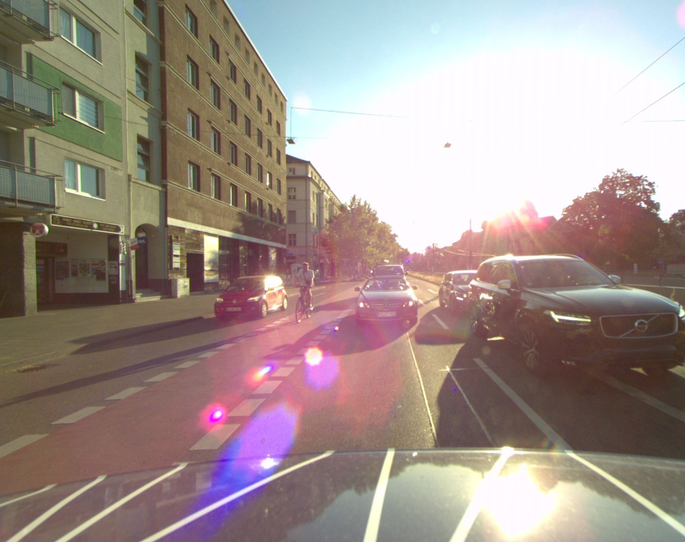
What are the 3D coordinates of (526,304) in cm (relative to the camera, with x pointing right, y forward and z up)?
(281, 488, -51)

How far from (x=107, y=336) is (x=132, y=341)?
922 mm

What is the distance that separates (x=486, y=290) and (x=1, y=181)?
1373 centimetres

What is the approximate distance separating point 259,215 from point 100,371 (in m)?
27.2

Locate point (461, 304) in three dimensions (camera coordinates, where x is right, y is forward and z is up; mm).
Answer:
(3802, 10392, -1071)

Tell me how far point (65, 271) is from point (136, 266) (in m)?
2.57

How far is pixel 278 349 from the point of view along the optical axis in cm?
788

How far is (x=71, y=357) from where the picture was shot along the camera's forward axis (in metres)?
8.19

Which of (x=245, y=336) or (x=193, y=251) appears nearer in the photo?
(x=245, y=336)

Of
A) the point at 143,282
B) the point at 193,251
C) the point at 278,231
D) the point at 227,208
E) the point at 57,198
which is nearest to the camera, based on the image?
the point at 57,198

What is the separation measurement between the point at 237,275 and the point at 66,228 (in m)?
14.6

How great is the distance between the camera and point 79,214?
49.0ft

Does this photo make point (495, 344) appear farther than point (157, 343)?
No

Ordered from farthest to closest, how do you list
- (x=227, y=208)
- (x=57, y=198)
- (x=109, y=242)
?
(x=227, y=208)
(x=109, y=242)
(x=57, y=198)

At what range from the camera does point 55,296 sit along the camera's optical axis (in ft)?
57.6

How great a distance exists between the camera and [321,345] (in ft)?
26.5

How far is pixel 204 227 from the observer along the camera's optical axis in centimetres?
2365

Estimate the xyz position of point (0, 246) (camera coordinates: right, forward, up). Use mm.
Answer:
(-12481, 14964, 886)

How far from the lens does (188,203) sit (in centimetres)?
2196

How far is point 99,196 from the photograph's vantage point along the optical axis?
52.6 feet

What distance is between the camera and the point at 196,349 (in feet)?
28.1

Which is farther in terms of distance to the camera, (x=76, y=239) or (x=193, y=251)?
(x=193, y=251)

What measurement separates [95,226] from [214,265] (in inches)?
372
